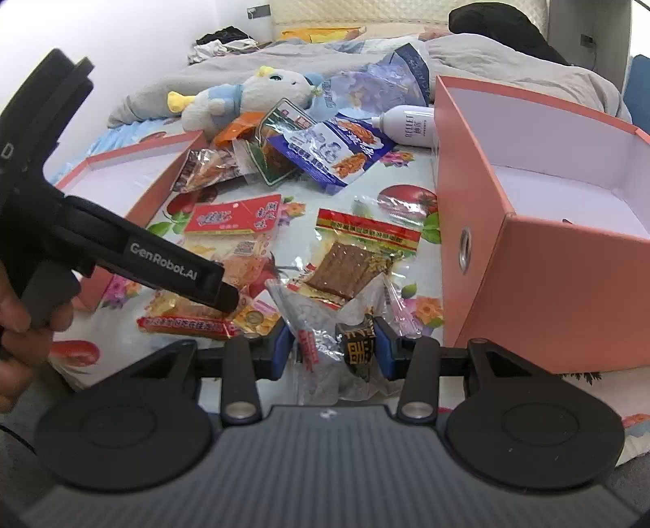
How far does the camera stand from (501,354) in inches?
2.90

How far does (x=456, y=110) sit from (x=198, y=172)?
1.018ft

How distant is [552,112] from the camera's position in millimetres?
282

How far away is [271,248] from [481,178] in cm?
18.8

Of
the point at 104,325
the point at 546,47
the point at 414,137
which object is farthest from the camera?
the point at 546,47

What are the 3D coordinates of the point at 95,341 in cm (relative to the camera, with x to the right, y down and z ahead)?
(-20.5, 8.0, 19.5)

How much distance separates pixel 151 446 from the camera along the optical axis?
4.0 centimetres

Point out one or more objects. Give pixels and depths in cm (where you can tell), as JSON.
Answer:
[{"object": "crumpled clear snack bag", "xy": [342, 324]}, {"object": "plush toy", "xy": [260, 93], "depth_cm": 42.2}, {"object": "salmon box", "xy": [528, 260], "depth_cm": 9.7}]

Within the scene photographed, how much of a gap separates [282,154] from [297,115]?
9.3 centimetres

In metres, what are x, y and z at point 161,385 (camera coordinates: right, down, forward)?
(-0.040, 0.032, 0.058)

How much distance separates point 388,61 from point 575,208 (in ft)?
1.242

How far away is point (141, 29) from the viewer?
1022 mm

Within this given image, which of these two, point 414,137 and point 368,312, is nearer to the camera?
point 368,312

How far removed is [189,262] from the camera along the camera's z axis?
0.133 meters

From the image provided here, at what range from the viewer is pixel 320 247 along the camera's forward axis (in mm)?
266

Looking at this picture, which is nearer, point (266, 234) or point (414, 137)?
point (266, 234)

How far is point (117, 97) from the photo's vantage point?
1.042m

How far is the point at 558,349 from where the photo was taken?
13.0 centimetres
